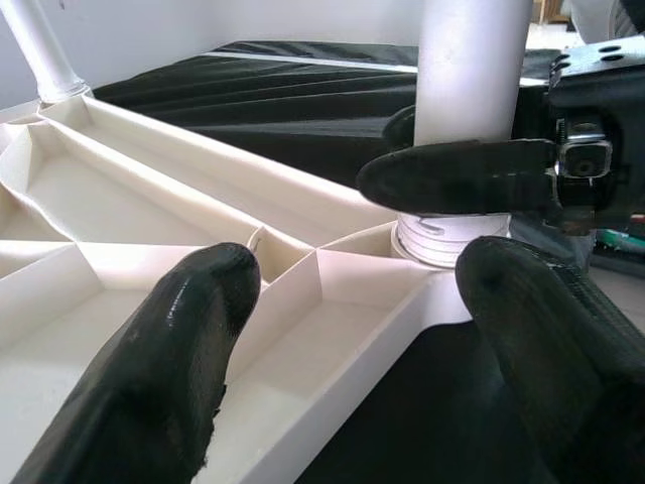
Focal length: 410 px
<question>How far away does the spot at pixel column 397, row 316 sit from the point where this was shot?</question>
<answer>Its depth is about 18.1 cm.</answer>
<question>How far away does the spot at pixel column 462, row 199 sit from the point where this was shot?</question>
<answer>Its depth is about 16.9 cm.</answer>
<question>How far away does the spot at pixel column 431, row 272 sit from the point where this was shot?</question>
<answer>Its depth is about 19.8 cm.</answer>
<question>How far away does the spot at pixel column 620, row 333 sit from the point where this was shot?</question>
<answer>Its depth is about 6.1 cm.</answer>
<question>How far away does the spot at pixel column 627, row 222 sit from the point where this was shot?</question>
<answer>Its depth is about 14.5 cm.</answer>
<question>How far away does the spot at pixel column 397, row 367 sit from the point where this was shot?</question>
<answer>Its depth is about 19.6 cm.</answer>
